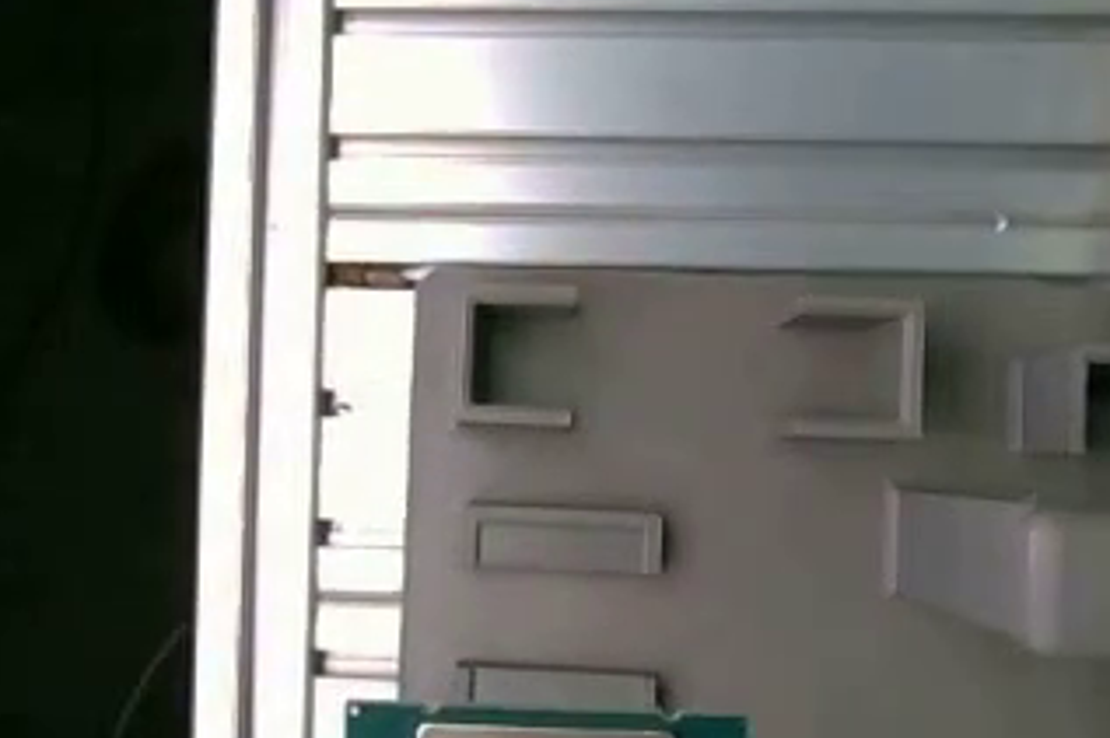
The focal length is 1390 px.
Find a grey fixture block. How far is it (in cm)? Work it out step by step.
Position in the image: (1087, 585)
Endpoints: (1028, 647), (1040, 508)
Size in the image = √((1040 − 1028)² + (647 − 508)²) = 140 px
True size ≈ 2.8 cm
Depth = focal length × true size / size in the image = 1390 × 2.8 / 140 = 27.8 cm
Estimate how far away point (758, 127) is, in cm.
42.3
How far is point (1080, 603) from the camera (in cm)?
26.9
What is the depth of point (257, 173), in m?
0.43
